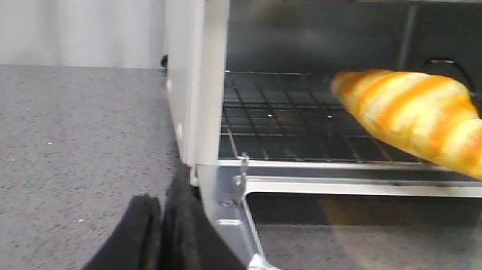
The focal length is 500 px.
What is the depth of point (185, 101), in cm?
41.5
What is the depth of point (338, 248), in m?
0.391
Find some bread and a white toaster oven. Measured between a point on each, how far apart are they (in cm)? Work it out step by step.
Bread: pixel (418, 112), depth ≈ 37.1 cm
White toaster oven: pixel (384, 233), depth ≈ 41.2 cm
Gap in the image plane ≈ 9.8 cm
Depth gap = 41.2 - 37.1 = 4.1 cm
Distance = sqrt(gap in the image plane^2 + depth gap^2) = sqrt(9.8^2 + 4.1^2) = 10.6 cm
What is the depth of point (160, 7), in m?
0.763
